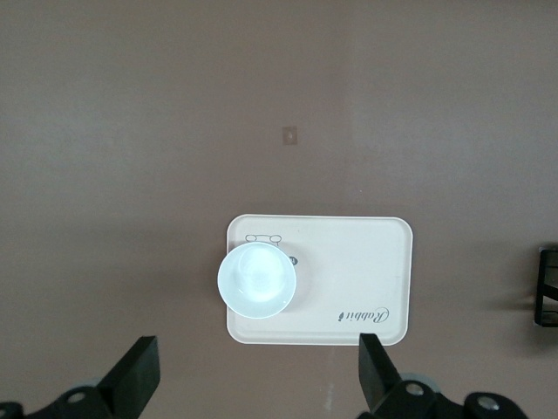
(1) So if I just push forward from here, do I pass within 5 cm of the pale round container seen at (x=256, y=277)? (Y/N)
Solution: N
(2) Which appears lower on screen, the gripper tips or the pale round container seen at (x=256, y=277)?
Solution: The gripper tips are lower in the picture.
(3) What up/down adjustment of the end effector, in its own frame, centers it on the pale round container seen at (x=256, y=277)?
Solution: For the arm to point straight at the pale round container seen at (x=256, y=277), its up/down shift in the end effector's frame is 7.6 cm down.
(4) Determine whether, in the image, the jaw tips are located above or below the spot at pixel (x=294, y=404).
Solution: The jaw tips appear above the spot at pixel (x=294, y=404) in the image.
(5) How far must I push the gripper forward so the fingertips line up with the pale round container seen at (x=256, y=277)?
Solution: Measured along the approach axis, the fingertips are short of the pale round container seen at (x=256, y=277) by 38.3 cm.
